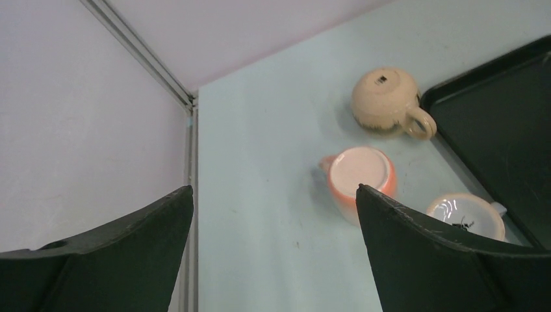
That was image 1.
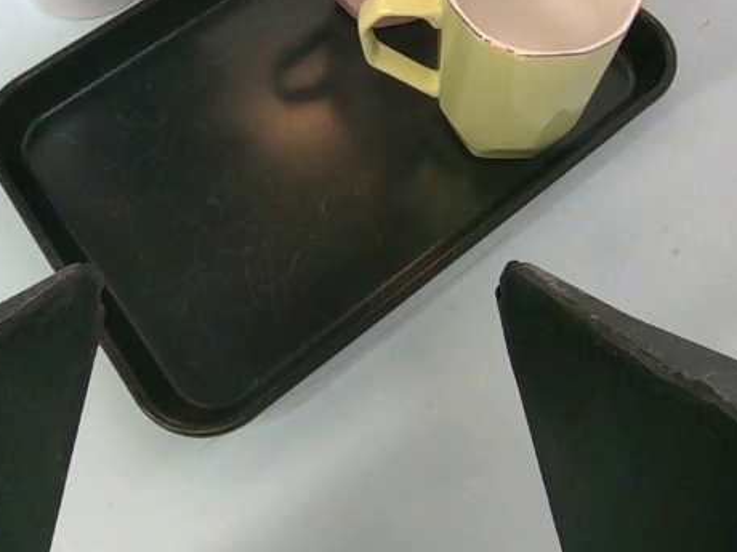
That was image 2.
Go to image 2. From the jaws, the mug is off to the right as seen in the photo.
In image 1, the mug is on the right.
